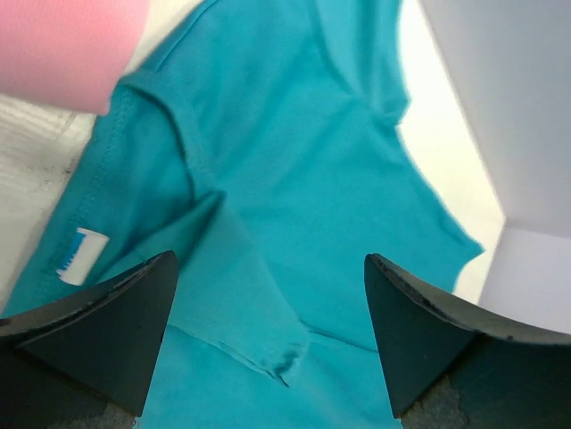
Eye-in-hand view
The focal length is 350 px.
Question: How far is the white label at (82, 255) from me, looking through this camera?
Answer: 170 millimeters

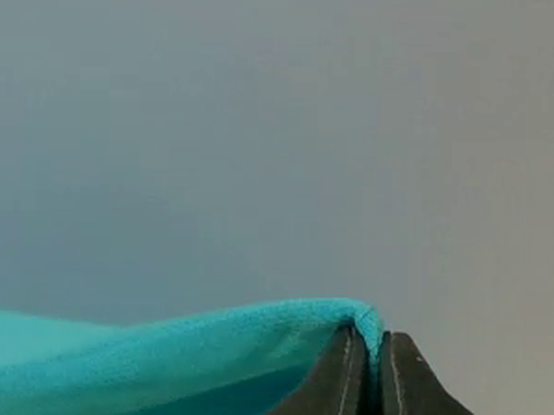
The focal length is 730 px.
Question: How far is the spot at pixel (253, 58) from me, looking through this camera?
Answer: 338 millimeters

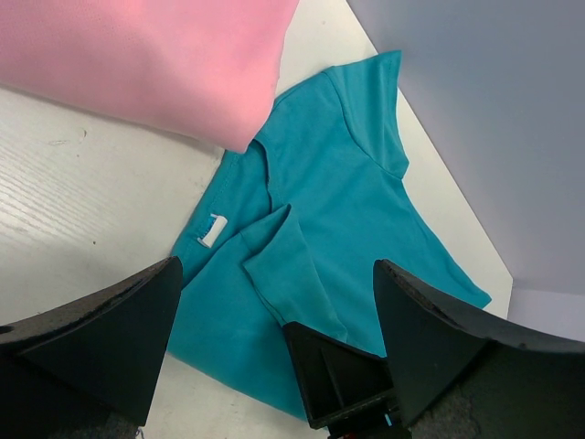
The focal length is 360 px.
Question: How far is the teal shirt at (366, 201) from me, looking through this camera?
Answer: 429 millimeters

